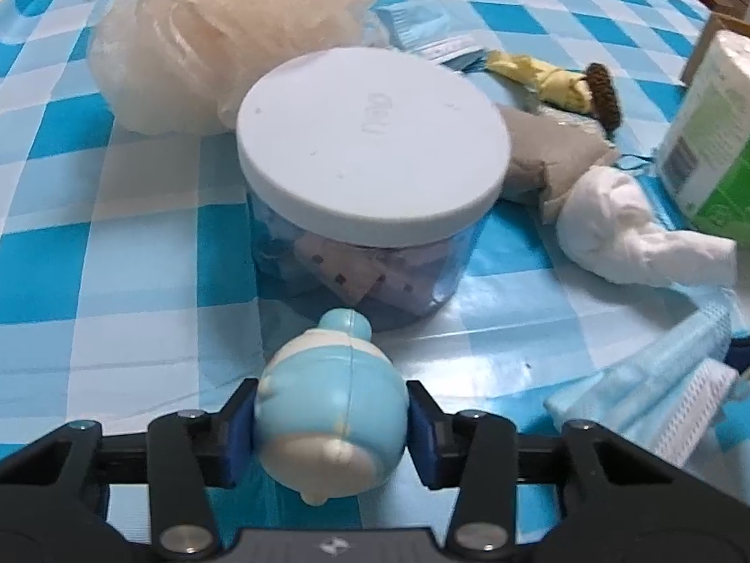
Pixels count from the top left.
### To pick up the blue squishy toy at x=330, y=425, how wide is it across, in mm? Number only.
44

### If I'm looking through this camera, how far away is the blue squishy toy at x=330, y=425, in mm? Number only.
116

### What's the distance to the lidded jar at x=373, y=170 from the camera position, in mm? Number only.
156

